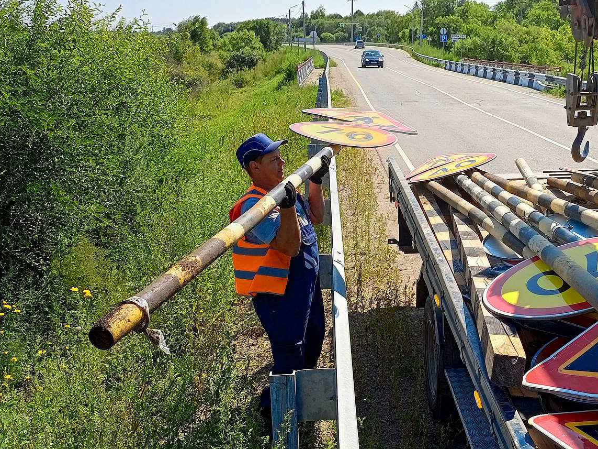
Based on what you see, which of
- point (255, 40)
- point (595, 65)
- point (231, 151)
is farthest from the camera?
point (255, 40)

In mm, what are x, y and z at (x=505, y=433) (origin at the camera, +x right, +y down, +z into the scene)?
(757, 762, 2042)

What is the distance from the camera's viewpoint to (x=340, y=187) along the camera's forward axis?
385 inches

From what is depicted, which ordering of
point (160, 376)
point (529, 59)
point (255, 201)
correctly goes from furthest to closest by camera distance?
point (529, 59) → point (160, 376) → point (255, 201)

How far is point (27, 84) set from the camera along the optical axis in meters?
6.34

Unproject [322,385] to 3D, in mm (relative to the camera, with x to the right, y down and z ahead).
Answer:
(108, 755, 2635)

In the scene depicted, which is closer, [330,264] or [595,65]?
[330,264]

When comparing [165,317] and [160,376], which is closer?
[160,376]

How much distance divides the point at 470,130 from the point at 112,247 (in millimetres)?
10623

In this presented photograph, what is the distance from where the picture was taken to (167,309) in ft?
15.7

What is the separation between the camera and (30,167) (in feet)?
20.3

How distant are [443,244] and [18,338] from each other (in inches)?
148

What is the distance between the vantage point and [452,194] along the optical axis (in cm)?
442

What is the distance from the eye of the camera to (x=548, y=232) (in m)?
3.14

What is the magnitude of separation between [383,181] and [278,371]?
287 inches

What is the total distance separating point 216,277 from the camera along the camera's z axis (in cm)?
501

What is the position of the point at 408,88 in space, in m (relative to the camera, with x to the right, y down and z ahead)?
(5.50, -6.81, 28.04)

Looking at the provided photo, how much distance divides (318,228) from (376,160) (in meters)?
5.84

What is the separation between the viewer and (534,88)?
1024 inches

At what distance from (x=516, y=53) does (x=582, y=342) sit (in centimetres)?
5294

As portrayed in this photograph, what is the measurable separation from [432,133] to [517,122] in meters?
3.12

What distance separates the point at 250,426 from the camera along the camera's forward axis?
3118mm
